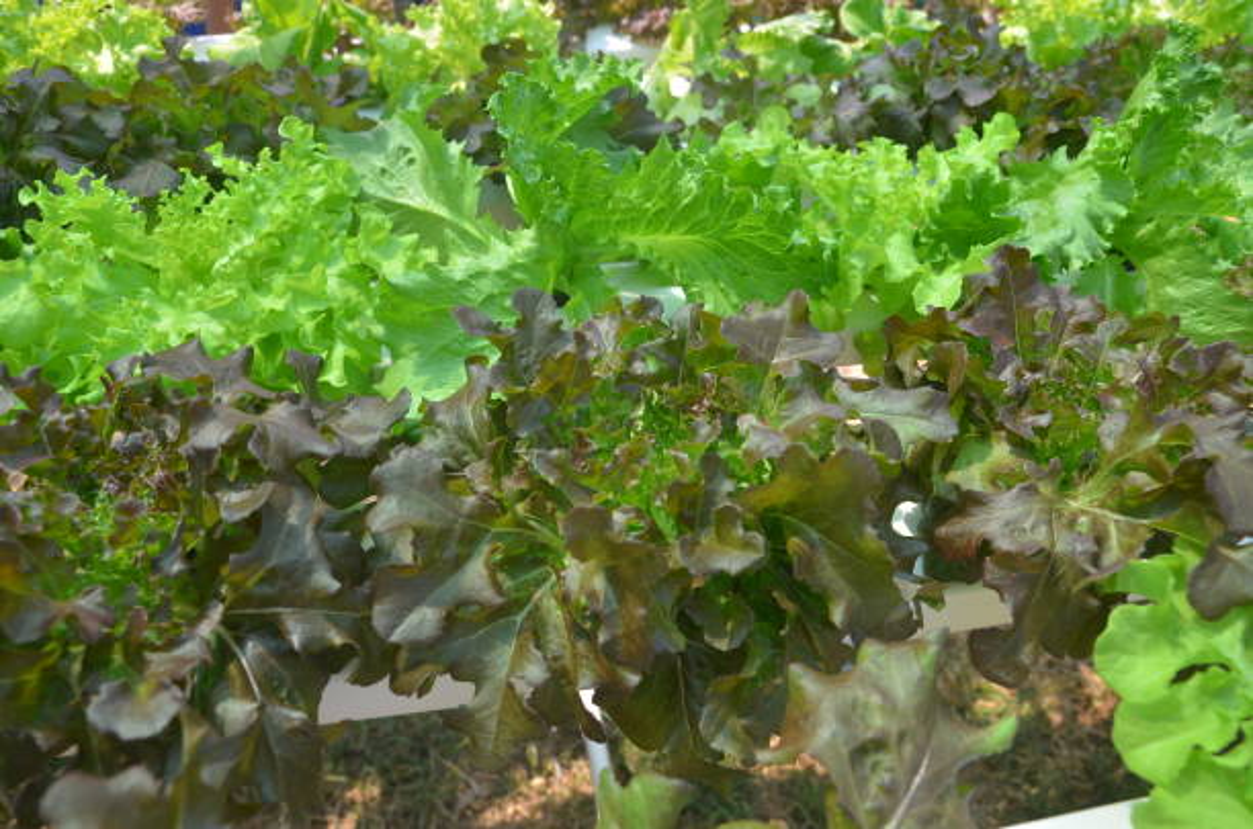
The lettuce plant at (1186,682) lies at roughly 0.800 m from the camera.
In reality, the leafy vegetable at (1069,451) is 0.225 m wide.
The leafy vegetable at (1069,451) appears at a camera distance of 0.912 m.
